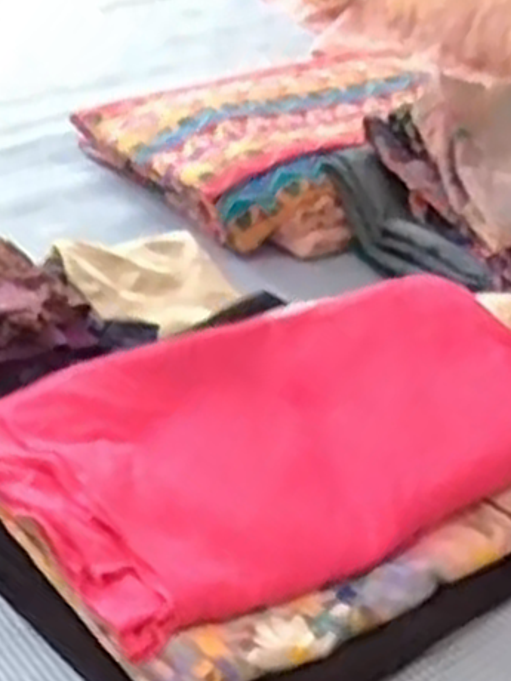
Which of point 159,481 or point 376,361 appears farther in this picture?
point 376,361

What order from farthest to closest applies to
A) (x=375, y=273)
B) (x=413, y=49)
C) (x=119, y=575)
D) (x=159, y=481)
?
(x=413, y=49) → (x=375, y=273) → (x=159, y=481) → (x=119, y=575)

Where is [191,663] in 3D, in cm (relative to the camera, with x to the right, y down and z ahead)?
(-2.8, 14.4, 51.3)

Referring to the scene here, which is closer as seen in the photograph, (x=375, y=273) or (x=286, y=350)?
(x=286, y=350)

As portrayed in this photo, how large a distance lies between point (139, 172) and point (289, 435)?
1.346 ft

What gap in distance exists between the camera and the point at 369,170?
2.998 feet

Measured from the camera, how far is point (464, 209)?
2.740ft

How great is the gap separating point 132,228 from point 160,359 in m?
0.31

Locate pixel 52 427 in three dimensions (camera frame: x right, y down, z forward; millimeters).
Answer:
(-110, 47, 629)

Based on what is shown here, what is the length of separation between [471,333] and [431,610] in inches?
6.99

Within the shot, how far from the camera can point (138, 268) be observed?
837 mm

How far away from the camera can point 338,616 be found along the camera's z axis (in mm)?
567

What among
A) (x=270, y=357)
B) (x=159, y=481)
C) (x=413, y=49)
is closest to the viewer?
(x=159, y=481)

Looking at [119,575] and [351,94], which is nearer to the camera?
[119,575]

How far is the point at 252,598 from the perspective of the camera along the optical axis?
56.6 cm

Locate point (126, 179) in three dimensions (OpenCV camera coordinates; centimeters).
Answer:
(-11.0, -13.6, 100.5)

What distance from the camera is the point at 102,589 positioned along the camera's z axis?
0.54 metres

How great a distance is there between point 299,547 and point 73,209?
48.3cm

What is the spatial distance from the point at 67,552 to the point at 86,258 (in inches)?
12.92

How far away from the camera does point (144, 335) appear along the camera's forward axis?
764 mm

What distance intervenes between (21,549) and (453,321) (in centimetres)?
28.9

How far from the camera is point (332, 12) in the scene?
4.506ft

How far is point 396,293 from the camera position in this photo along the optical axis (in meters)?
0.72
